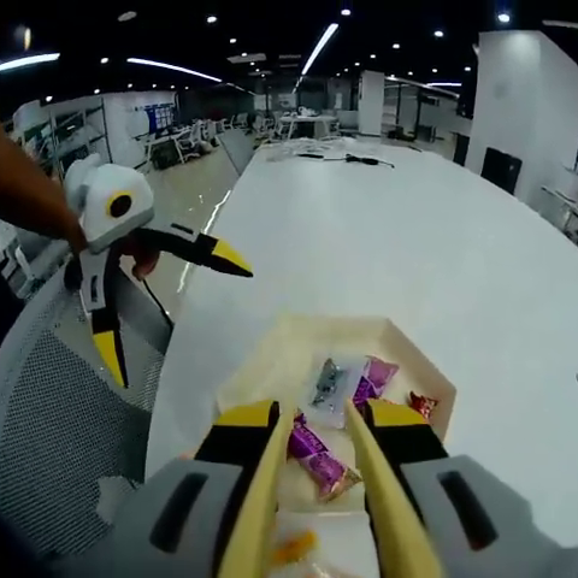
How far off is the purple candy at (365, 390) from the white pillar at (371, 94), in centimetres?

629.6 cm.

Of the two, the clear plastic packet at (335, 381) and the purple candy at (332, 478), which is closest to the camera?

The purple candy.

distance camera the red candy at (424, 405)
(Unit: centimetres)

20.9 cm.

